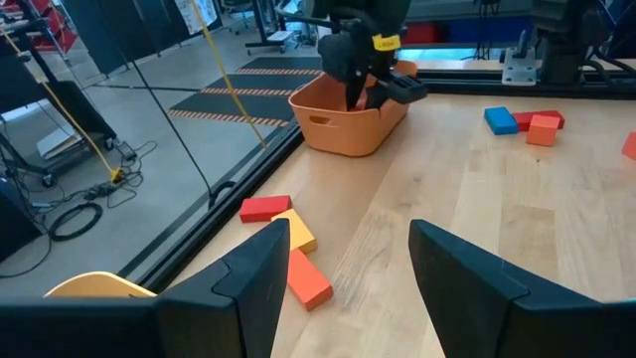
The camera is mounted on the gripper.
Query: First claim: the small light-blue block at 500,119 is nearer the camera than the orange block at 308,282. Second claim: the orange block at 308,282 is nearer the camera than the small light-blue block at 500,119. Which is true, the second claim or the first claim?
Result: The second claim.
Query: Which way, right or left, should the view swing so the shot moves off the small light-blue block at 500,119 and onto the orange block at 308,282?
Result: Left.
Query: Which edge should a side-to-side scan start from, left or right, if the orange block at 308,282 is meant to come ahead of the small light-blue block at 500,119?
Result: Left.
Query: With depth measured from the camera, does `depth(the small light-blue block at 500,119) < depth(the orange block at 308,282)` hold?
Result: No.
